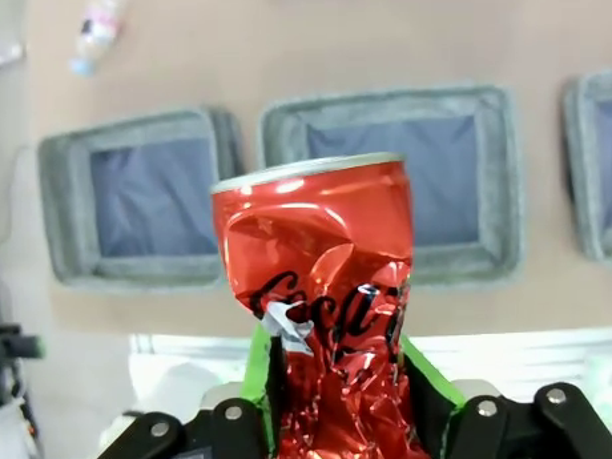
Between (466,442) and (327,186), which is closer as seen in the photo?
(466,442)

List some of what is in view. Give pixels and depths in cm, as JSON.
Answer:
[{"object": "can", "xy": [327, 335], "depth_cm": 12.1}]

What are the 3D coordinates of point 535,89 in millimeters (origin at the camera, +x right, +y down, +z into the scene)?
(277, -169, 527)

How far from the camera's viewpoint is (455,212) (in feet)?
1.87

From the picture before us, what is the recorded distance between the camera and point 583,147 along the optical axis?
0.46 metres

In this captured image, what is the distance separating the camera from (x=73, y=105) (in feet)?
2.23

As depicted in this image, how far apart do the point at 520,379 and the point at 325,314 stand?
748mm

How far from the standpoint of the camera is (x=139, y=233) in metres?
0.68

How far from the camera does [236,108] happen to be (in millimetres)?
620

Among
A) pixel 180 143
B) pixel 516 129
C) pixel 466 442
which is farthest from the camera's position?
pixel 180 143

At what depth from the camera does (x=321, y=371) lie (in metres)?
0.12

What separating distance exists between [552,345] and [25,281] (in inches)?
79.29

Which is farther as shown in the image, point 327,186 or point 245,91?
point 245,91

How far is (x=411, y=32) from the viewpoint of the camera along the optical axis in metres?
0.55

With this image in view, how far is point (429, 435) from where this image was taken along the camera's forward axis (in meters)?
0.12

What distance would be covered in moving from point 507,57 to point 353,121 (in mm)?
208

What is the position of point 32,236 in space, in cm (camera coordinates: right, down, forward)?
(-115.4, 3.0, 182.9)

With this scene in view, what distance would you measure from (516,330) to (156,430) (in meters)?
0.57
